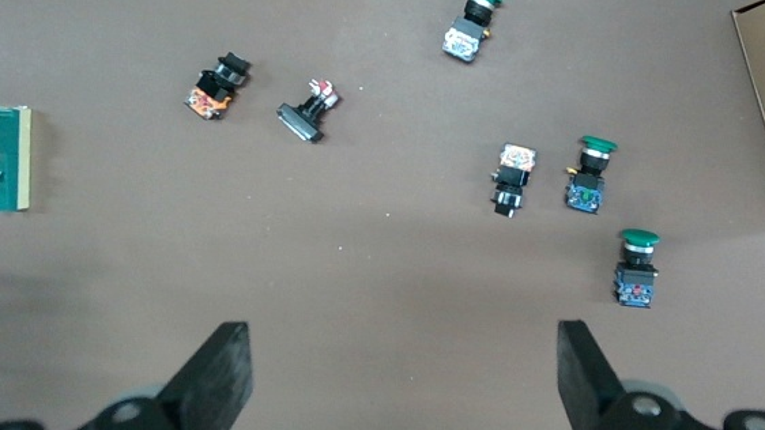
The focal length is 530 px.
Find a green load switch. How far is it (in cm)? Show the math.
Location: (14, 119)
Opposite edges: (15, 108), (15, 210)
Size in pixels = 210 - 108 = 102 px
Real size ≈ 12.0 cm
Depth = focal length * real size / size in pixels = 530 * 12.0 / 102 = 62.4 cm
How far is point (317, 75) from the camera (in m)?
0.60
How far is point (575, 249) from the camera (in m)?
0.59
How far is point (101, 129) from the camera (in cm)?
62.4
